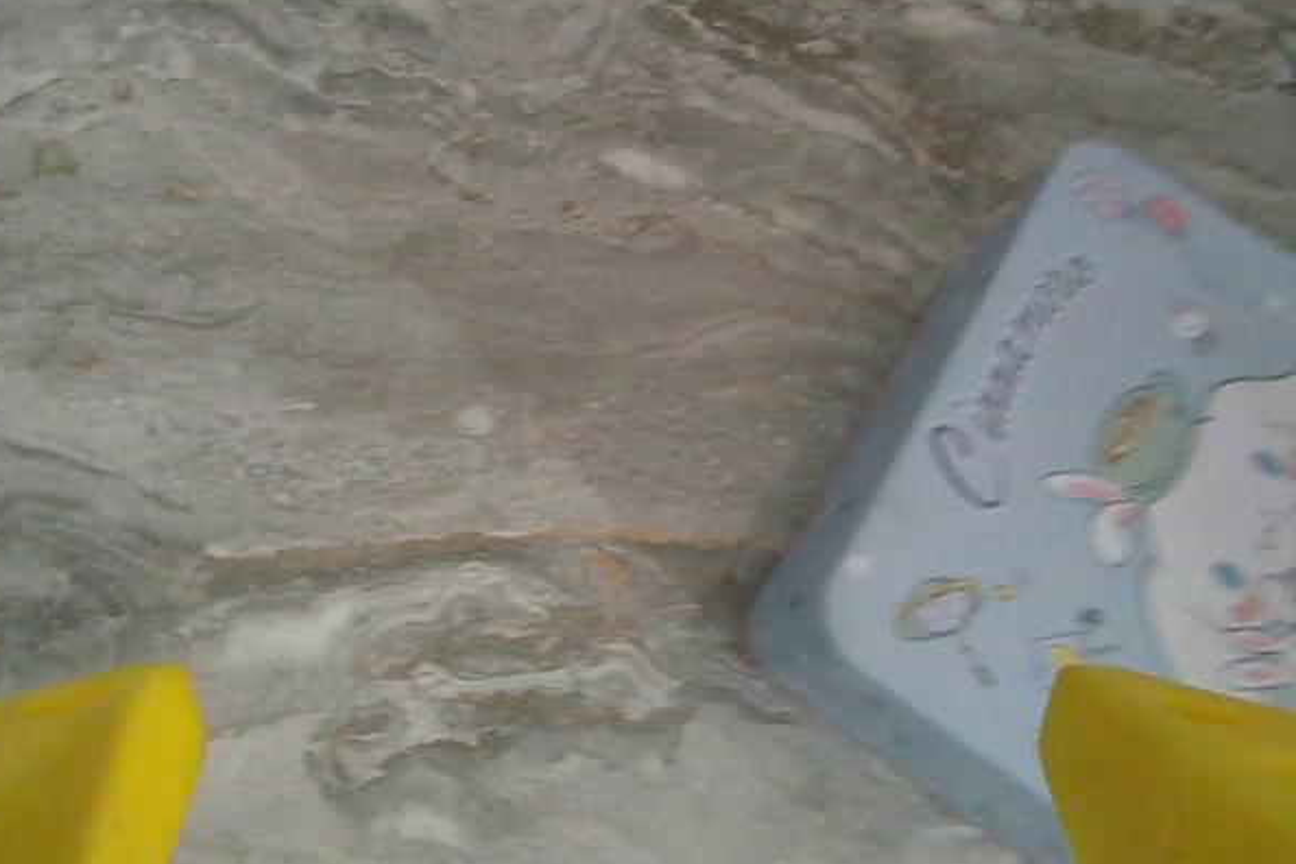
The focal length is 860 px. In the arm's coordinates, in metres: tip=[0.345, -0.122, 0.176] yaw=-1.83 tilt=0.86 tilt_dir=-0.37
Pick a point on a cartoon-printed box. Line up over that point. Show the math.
Cartoon-printed box: at (1065, 489)
Spot straight below the gripper: (548, 745)
Offset right in the picture ~ 0.120 m
Offset up in the picture ~ 0.057 m
Picture right, in the arm's axes = (cos(yaw), sin(yaw)) = (cos(-1.83), sin(-1.83)) = (-0.256, -0.967)
Picture up, in the arm's axes = (-sin(yaw), cos(yaw)) = (0.967, -0.256)
Move = offset right * picture right + offset up * picture up = 0.120 * (-0.256, -0.967) + 0.057 * (0.967, -0.256) = (0.024, -0.131) m
New position = tip + move = (0.345, -0.122) + (0.024, -0.131) = (0.369, -0.253) m
Length of the move = sqrt(0.024**2 + (-0.131)**2) = 0.133 m
Lined up before moving (within 0.02 m)? 0.133 >= 0.02, so no
